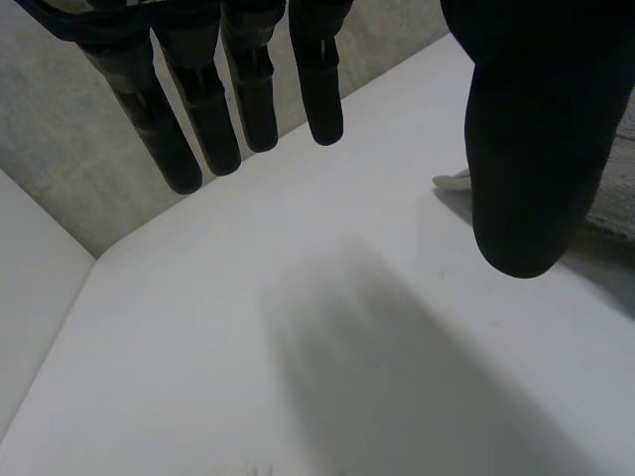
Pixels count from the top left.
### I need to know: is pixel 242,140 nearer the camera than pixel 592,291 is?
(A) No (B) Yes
A

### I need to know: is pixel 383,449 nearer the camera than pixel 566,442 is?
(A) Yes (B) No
B

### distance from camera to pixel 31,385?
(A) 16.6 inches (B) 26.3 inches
A

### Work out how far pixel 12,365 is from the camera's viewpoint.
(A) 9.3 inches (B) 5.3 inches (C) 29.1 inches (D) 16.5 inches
D

